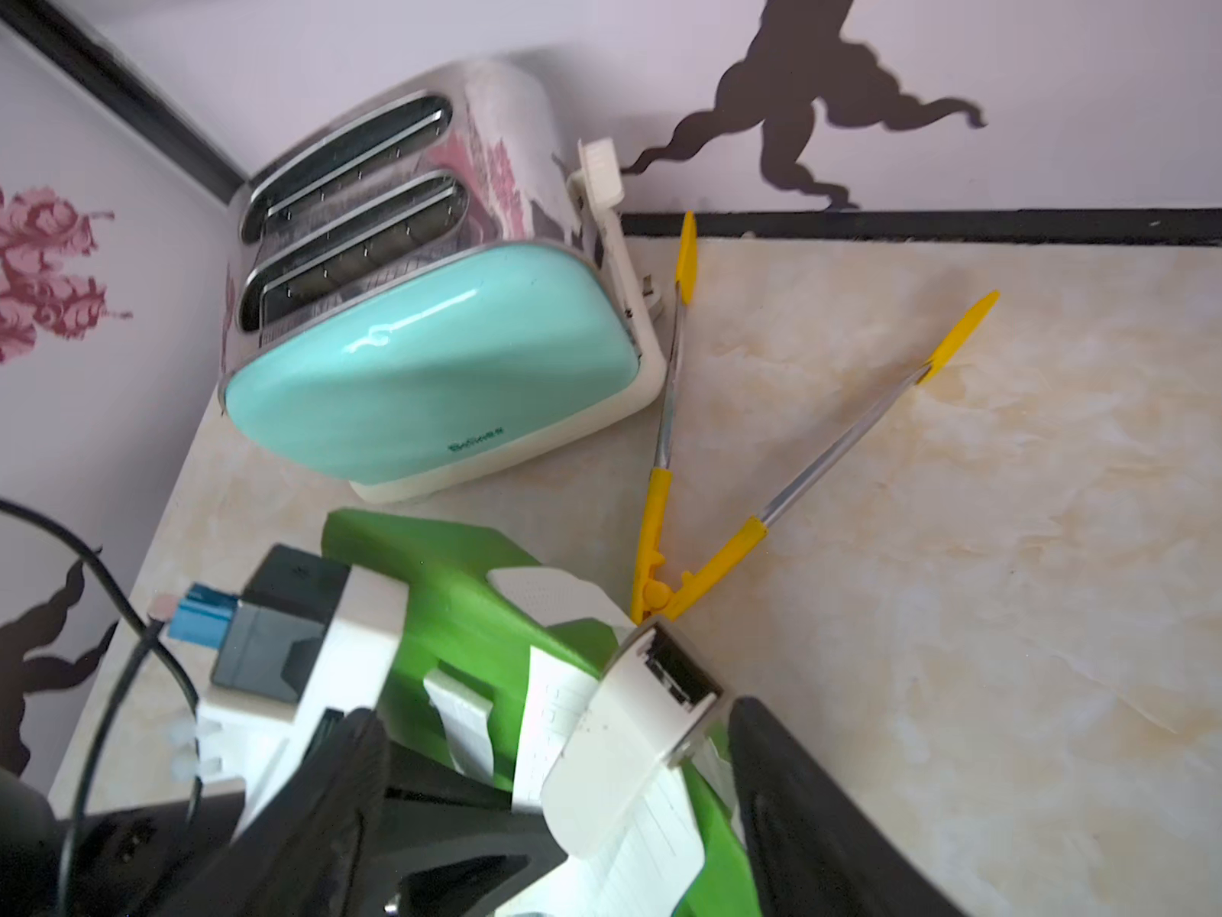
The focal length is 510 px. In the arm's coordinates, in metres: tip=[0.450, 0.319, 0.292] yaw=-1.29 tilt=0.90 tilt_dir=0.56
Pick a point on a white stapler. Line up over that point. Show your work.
White stapler: pixel (632, 739)
Where the gripper would land: (616, 718)
Gap right in the picture ≈ 0.003 m
Gap up in the picture ≈ -0.005 m
Picture right, in the arm's axes = (cos(yaw), sin(yaw)) = (cos(-1.29), sin(-1.29)) = (0.277, -0.961)
Picture up, in the arm's axes = (-sin(yaw), cos(yaw)) = (0.961, 0.277)
Move = gap right × picture right + gap up × picture up = 0.003 × (0.277, -0.961) + (-0.005) × (0.961, 0.277) = (-0.004, -0.004) m
Target = tip + move = (0.450, 0.319) + (-0.004, -0.004) = (0.446, 0.315) m
Length of the move = √((-0.004)² + (-0.004)²) = 0.006 m
Lined up already (within 0.02 m)? 0.006 < 0.02, so yes
